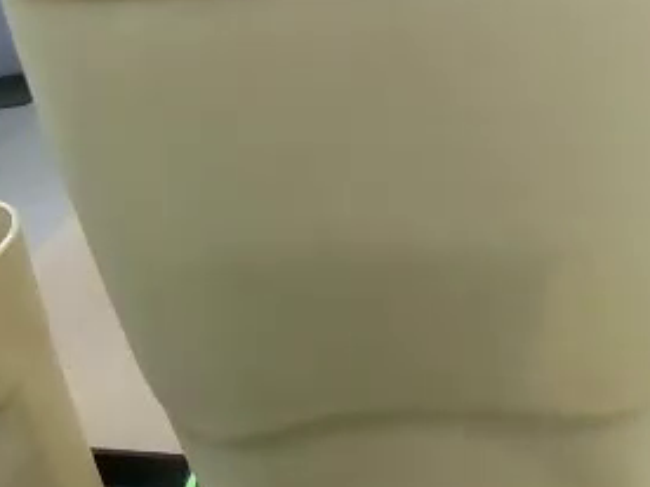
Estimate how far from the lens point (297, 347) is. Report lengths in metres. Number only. 0.074
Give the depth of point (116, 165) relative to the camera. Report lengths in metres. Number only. 0.069
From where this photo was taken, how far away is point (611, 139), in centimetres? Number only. 6.4
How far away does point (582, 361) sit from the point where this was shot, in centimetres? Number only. 7.6
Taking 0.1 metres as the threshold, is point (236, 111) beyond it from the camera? no
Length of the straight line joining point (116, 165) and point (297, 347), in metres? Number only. 0.022
